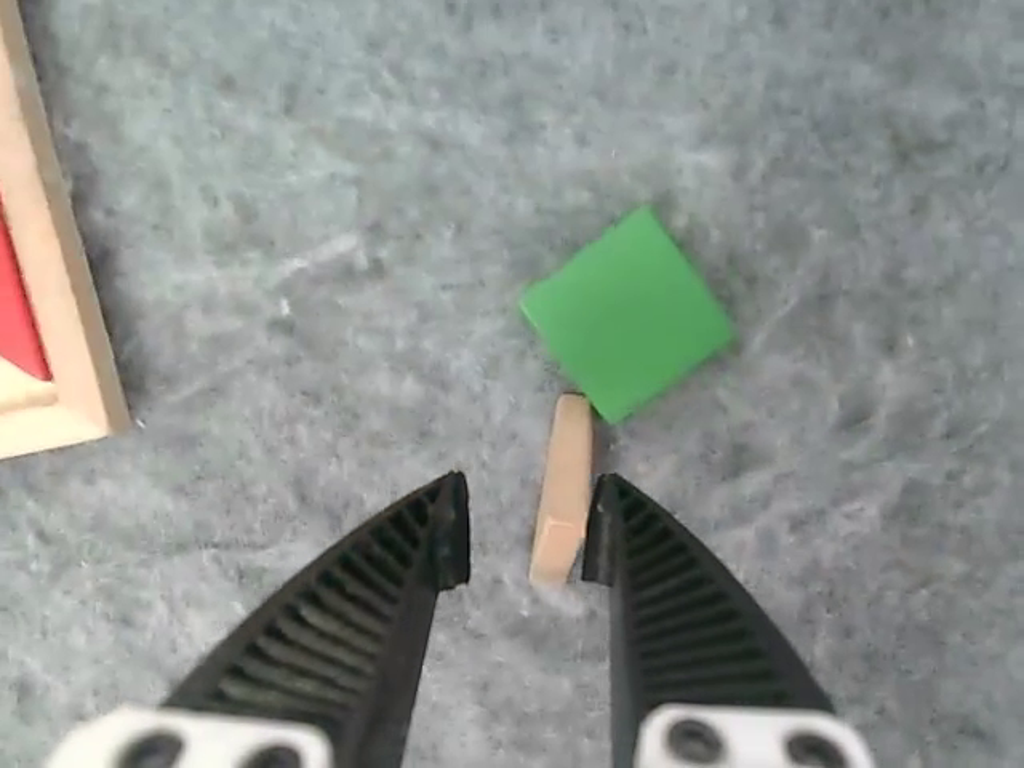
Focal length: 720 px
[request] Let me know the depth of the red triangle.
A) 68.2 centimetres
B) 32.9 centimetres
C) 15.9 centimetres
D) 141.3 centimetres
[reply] C
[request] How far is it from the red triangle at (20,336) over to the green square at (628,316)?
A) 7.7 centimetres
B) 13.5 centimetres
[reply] B
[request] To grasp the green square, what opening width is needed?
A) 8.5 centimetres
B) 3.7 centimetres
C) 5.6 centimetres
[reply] B
